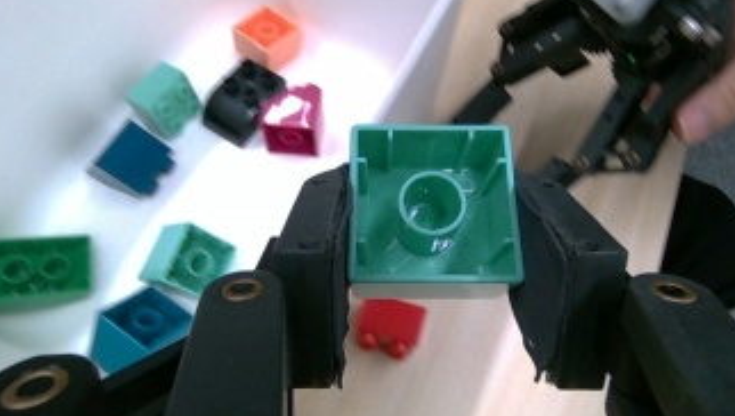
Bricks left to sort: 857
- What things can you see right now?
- Toy bricks, a white container, gripper jaws, another black mechanical device, a hand, a wood-look surface
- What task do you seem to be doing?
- Picking up and sorting toy bricks
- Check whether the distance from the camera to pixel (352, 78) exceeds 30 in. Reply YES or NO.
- NO
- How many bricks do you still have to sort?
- I still have 857 bricks left to sort.
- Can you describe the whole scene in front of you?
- My black gripper is holding a green toy brick with its hollow underside facing the camera. Beyond it, a white container holds toy bricks in several colors, and a red brick is also in view near my gripper. Another black mechanical device and part of a person's hand are visible at the upper right, over a light wood-look surface.
